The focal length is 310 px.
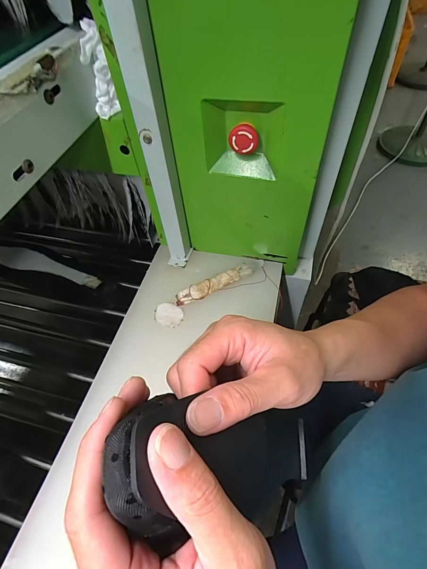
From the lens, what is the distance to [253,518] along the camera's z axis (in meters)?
0.38

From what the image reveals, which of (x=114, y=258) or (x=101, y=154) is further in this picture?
(x=114, y=258)

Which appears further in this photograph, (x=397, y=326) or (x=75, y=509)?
(x=397, y=326)

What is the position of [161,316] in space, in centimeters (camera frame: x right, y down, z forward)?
(-8.5, 5.2, 49.9)

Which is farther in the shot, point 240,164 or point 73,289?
point 73,289

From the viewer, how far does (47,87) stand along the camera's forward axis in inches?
12.67

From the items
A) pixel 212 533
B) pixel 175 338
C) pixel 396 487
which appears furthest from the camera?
pixel 175 338

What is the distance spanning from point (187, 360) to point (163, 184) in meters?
0.32

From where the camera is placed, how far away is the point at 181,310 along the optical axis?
0.50 meters

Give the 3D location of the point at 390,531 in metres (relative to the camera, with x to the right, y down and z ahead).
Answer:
(0.140, 0.194, 0.242)

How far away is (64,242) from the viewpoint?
2.047ft

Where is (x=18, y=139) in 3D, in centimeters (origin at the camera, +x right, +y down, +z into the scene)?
(-19.2, -14.2, 30.1)

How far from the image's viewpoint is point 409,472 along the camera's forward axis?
234mm

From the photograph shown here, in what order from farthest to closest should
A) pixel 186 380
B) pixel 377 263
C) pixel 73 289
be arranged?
pixel 377 263 > pixel 73 289 > pixel 186 380

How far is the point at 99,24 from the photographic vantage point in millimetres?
325

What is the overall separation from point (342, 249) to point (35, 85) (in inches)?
57.02

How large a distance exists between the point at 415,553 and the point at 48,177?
67.8 cm

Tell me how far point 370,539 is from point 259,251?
1.309 feet

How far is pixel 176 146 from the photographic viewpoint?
1.381ft

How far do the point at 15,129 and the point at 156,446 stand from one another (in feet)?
1.04

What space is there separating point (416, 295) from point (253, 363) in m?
0.26

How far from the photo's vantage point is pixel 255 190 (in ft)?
1.46

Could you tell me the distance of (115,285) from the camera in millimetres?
609
